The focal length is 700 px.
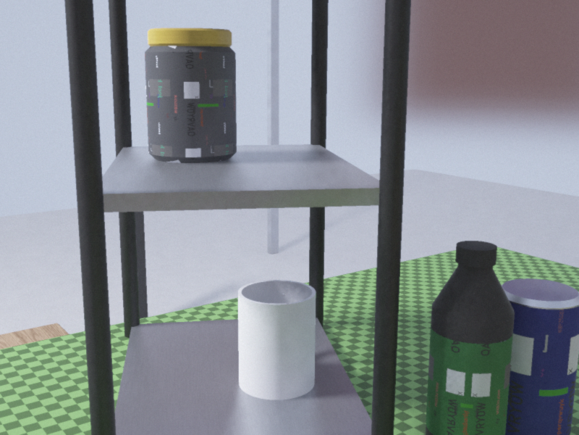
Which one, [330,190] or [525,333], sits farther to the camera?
[525,333]

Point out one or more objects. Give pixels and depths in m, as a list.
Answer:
- mug (276, 338): 0.594 m
- can (542, 357): 0.537 m
- jar (191, 95): 0.599 m
- bottle (470, 348): 0.513 m

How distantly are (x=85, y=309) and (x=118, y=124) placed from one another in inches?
11.63

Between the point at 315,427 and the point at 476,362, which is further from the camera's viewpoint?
the point at 315,427

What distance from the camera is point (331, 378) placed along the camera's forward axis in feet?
2.129

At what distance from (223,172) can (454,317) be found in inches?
8.37

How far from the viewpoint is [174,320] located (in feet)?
2.722

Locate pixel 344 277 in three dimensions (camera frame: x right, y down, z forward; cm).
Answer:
(7.8, 8.6, 100.0)

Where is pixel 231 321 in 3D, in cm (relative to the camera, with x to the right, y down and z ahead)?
(-6.5, 11.8, 79.0)

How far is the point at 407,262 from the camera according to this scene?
1079 mm

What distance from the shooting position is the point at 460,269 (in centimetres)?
52.6

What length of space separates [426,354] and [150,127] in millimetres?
367

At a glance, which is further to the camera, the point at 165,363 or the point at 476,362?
the point at 165,363

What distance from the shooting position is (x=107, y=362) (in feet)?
1.605

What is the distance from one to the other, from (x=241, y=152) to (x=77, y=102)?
0.856ft

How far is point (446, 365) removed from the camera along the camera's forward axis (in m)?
0.525

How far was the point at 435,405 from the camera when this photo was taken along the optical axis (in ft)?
1.773

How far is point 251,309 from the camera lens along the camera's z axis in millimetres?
596
